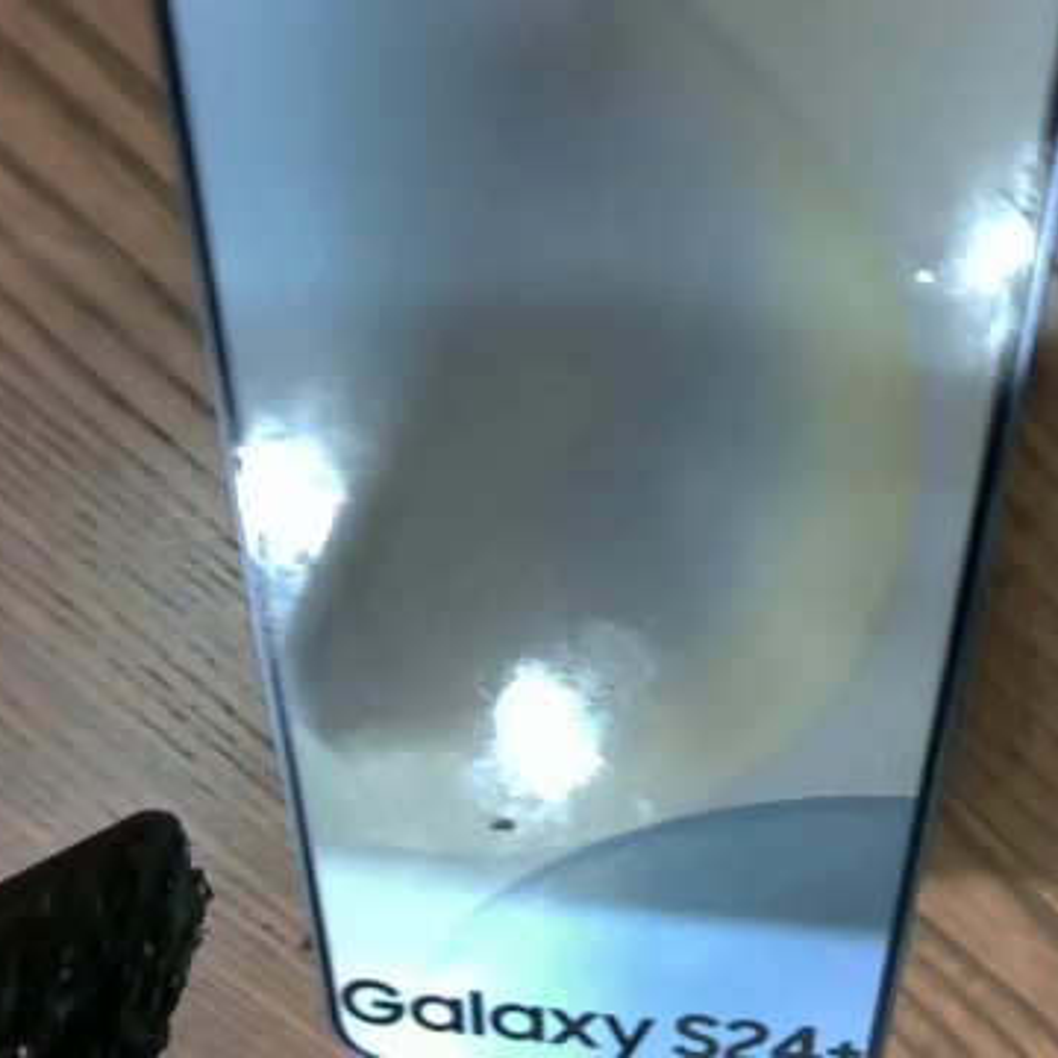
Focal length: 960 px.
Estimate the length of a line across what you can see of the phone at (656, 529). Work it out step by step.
Actual size ≈ 7.4 cm
Edge pixels: (242, 529), (991, 529)
Apparent size = 991 − 242 = 749 px
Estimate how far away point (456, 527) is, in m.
0.095
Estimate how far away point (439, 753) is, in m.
0.108
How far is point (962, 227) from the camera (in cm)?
7.9
